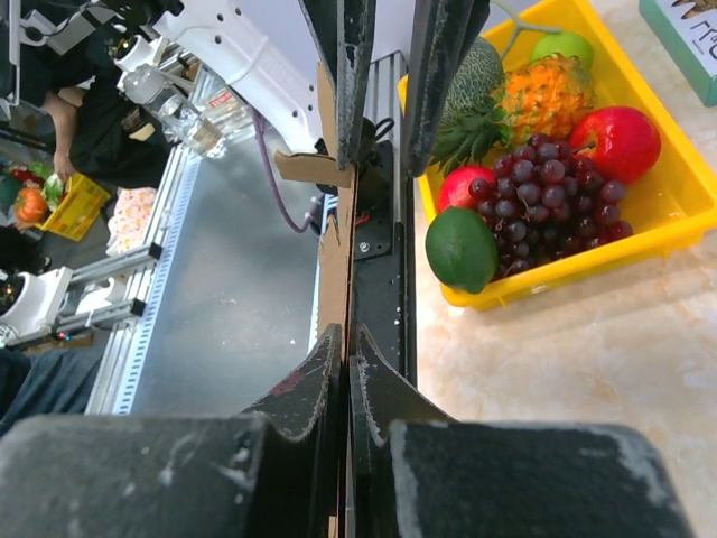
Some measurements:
The camera sees the point at <466, 502> at a depth of 3.0 cm.
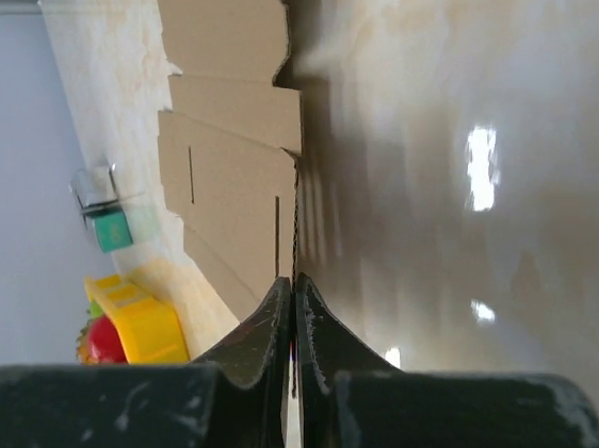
The camera sees the point at <383, 263> at a depth of 15.1 cm.
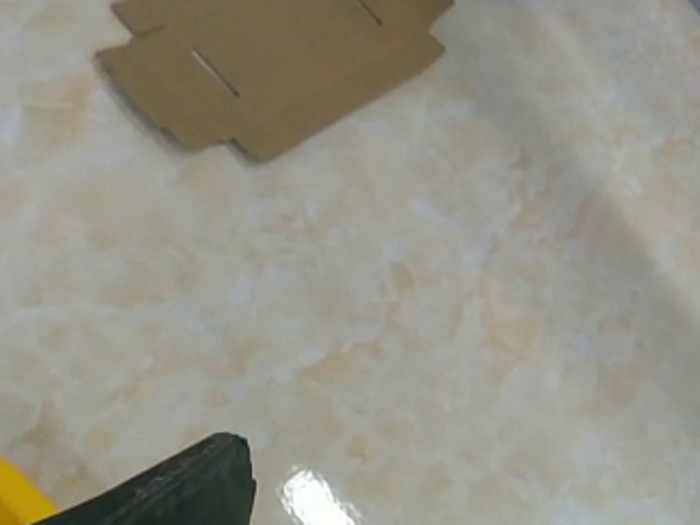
The camera sees the point at <397, 110> at a depth of 57.0 cm.
